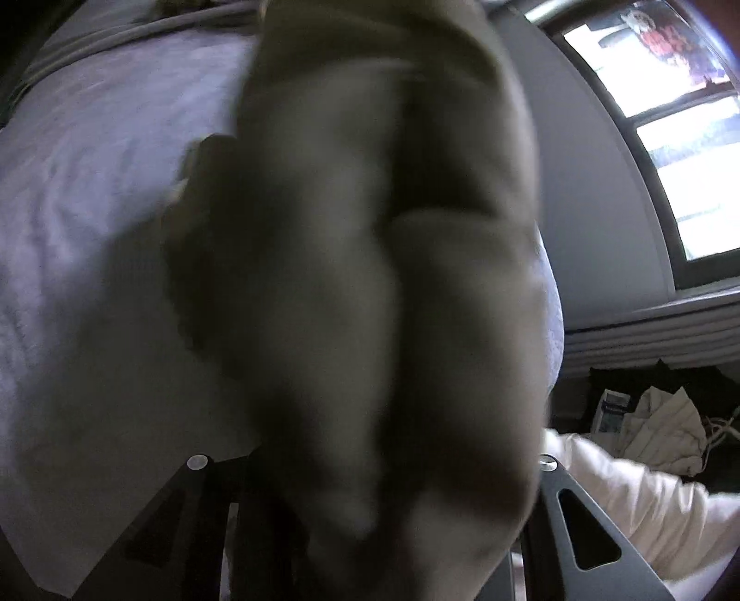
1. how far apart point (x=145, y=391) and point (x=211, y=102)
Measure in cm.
~34.2 cm
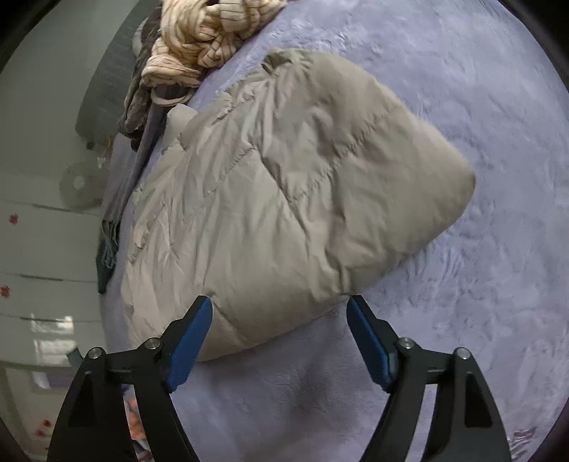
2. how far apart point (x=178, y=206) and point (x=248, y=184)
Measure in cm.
~8.8 cm
